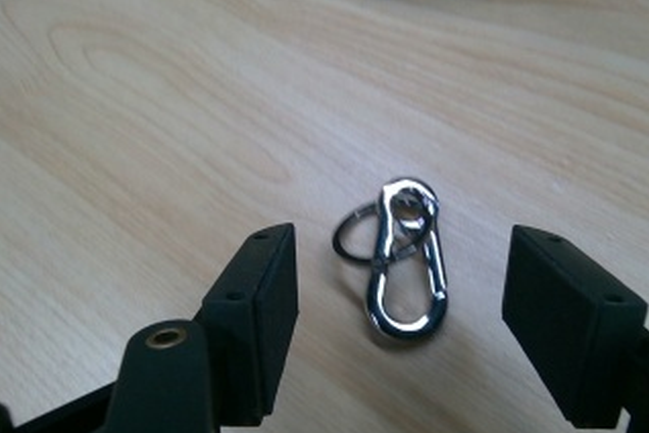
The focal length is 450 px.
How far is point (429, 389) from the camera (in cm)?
11.8
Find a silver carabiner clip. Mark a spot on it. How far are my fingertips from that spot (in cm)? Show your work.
Where the fingertips would meet: pixel (399, 268), depth ≈ 11.2 cm
Silver carabiner clip: pixel (409, 197), depth ≈ 13.8 cm
Ahead = object depth - fingertip depth = 13.8 - 11.2 = 2.6 cm
Right of the fingertips ≈ 0.5 cm
Down from the fingertips ≈ -2.1 cm
Straight-line distance = sqrt(ahead^2 + right^2 + down^2) = sqrt(2.6^2 + 0.5^2 + (-2.1)^2) = 3.4 cm
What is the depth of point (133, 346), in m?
0.063
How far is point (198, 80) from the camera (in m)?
0.163
